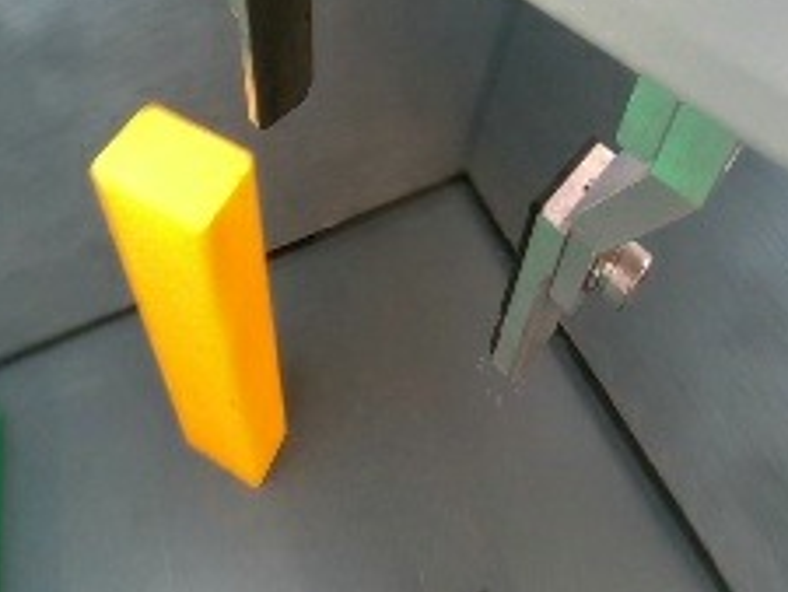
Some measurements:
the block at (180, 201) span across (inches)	2.2
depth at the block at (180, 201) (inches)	7.2
